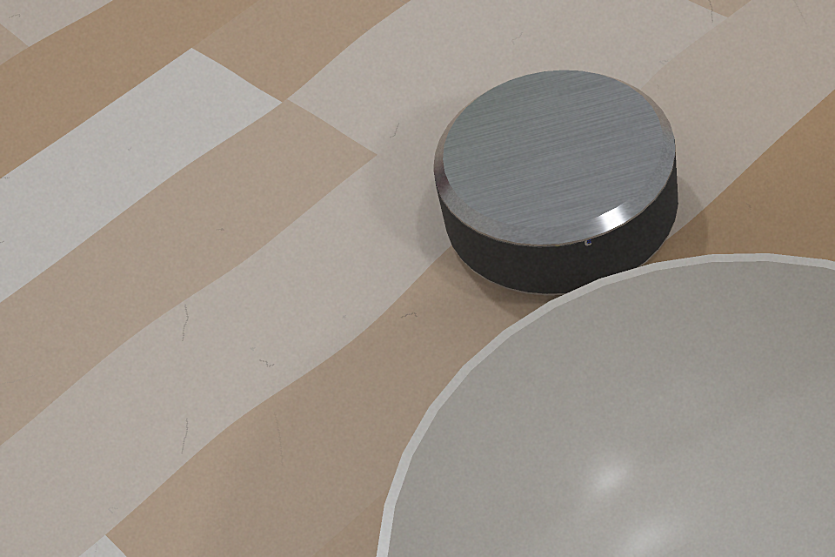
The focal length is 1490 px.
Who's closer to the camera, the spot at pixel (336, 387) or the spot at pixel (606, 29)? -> The spot at pixel (336, 387).
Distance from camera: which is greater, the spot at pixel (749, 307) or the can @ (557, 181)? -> The can @ (557, 181).
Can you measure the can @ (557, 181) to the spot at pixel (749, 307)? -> 94 millimetres.
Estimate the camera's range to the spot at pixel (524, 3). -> 625 millimetres.
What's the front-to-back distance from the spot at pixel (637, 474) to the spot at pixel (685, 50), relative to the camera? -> 137 millimetres.
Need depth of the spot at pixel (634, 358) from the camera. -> 449 millimetres.
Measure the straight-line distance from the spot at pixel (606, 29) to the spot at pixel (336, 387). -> 199 millimetres.
